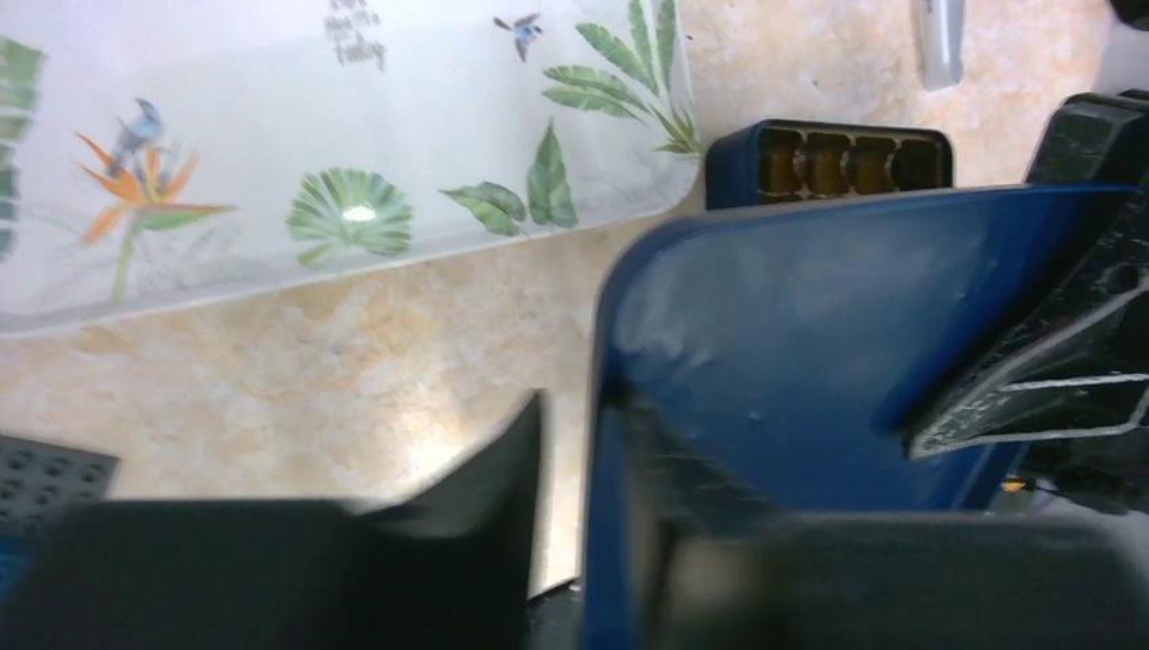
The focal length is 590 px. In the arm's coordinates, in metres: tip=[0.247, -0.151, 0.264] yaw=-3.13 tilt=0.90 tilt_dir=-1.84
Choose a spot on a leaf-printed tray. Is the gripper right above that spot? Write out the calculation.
Leaf-printed tray: pixel (252, 145)
Where the gripper would land: (459, 348)
Error right in the picture: about -0.119 m
Error up in the picture: about 0.119 m
Picture right, in the arm's axes = (cos(yaw), sin(yaw)) = (cos(-3.13), sin(-3.13)) = (-1.000, -0.012)
Picture up, in the arm's axes = (-sin(yaw), cos(yaw)) = (0.012, -1.000)
Move = error right * picture right + error up * picture up = -0.119 * (-1.000, -0.012) + 0.119 * (0.012, -1.000) = (0.120, -0.118) m
New position = tip + move = (0.247, -0.151) + (0.120, -0.118) = (0.367, -0.269) m
Distance to move = sqrt(0.120^2 + (-0.118)^2) = 0.168 m
Lined up (within 0.02 m)? 0.168 >= 0.02, so no
